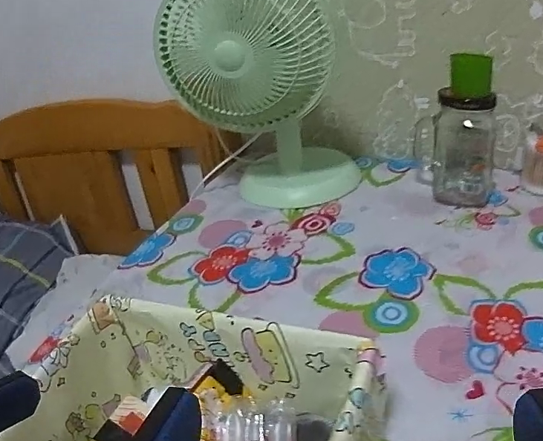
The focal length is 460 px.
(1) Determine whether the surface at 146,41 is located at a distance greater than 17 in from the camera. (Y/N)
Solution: Y
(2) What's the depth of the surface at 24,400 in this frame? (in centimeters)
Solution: Approx. 15.2 cm
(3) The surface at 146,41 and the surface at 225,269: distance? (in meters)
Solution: Approx. 0.504 m
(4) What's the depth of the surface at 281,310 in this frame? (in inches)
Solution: Approx. 16.5 in
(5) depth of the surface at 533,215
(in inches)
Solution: Approx. 19.4 in
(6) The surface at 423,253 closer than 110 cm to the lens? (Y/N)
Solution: Y
